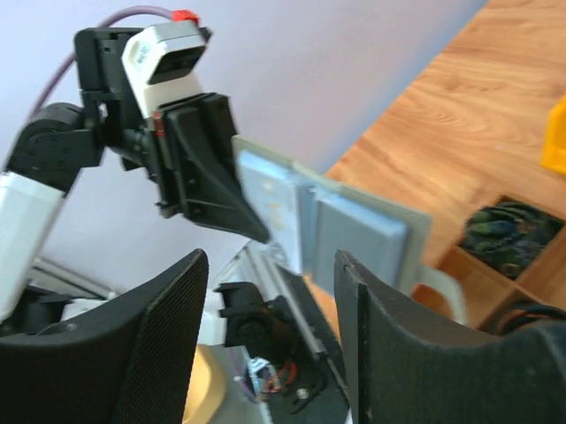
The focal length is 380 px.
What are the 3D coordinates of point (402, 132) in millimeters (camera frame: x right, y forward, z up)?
(221, 698, 148)

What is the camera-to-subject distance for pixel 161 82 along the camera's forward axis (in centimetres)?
30.0

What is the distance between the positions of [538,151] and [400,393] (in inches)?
20.92

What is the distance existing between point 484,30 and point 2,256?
2.663ft

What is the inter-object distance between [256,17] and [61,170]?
0.45 metres

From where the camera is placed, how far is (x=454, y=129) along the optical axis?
0.61 meters

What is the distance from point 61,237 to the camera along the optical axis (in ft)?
2.38

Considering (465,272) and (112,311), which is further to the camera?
(465,272)

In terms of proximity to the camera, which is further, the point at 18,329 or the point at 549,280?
the point at 18,329

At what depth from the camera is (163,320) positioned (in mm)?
97

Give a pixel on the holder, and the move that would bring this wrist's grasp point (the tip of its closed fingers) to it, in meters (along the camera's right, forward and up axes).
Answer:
[416, 231], offset (0.080, 0.065, 0.007)

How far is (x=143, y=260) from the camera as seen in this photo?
801 mm

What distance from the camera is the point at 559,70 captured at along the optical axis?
528 mm

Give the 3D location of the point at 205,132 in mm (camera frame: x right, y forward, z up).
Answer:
(-63, 310, 65)

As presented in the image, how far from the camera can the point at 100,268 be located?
77.9 centimetres

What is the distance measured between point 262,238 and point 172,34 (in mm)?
163

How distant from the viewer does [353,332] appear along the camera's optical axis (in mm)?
110

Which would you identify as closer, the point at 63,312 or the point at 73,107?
the point at 73,107
